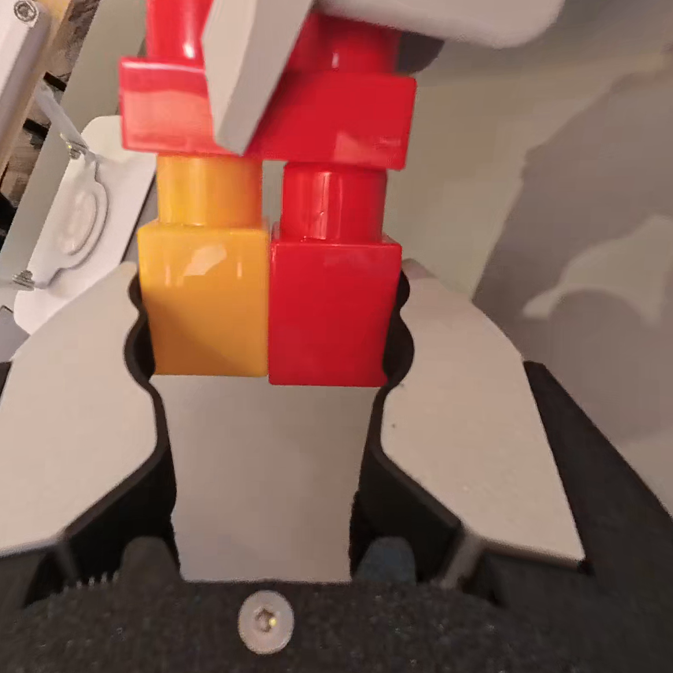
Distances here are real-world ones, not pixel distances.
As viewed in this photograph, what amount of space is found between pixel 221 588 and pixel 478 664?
2.7 cm

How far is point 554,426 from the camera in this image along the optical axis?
0.272ft

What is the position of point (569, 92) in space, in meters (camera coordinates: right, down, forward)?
(0.096, -0.105, 0.205)

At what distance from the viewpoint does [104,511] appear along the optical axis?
6.2 centimetres

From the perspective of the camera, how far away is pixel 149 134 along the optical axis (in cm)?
9.3

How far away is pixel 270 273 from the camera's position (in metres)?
0.109

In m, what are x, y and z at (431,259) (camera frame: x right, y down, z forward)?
(0.042, -0.037, 0.221)

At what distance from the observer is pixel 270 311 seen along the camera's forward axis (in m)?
0.113

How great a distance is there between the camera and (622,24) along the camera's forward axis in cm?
19.8

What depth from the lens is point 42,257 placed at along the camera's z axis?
42.3cm

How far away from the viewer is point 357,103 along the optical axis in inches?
3.78

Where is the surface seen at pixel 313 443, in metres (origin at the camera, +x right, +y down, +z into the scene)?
(-0.014, 0.051, 0.234)

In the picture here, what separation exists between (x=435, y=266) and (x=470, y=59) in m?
0.108

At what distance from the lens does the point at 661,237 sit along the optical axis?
0.588ft

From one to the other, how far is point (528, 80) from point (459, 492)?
21.0cm
